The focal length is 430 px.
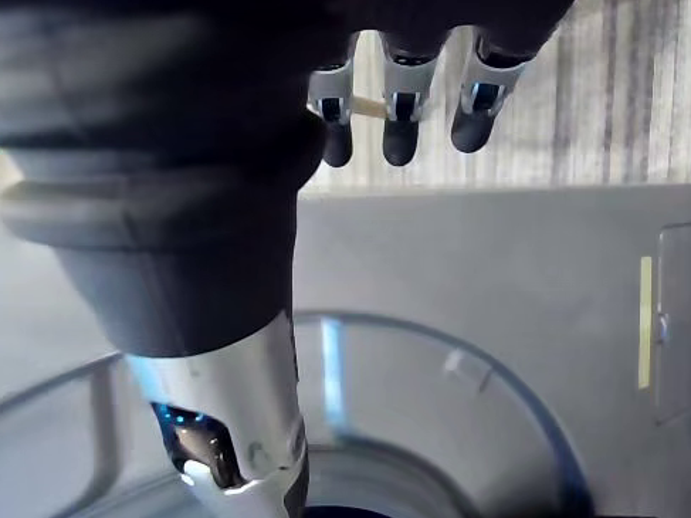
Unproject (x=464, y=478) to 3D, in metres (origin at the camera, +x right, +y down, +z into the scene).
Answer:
(0.065, 0.120, 0.229)

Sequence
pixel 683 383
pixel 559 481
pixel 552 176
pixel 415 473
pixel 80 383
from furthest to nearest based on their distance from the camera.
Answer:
pixel 552 176 > pixel 683 383 > pixel 559 481 > pixel 415 473 > pixel 80 383

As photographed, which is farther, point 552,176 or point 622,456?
point 552,176

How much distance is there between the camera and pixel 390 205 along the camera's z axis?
200mm

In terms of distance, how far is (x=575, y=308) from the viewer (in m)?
0.26

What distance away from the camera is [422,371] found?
21.1 cm

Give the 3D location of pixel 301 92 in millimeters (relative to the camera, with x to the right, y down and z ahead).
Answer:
(-5, -20, 51)

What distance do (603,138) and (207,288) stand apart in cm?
51.0

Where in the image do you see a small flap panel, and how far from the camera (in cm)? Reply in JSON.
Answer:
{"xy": [687, 318], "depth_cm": 31.5}

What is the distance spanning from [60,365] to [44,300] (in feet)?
0.07

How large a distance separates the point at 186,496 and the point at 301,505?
0.13 m

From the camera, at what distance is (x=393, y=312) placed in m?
0.20

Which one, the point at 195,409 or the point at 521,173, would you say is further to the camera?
the point at 521,173

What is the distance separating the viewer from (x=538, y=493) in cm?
25.4

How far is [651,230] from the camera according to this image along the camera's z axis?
289 mm

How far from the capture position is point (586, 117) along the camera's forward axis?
1.516 ft

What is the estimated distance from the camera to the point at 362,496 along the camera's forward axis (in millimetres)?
203

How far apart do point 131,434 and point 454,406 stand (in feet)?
0.50
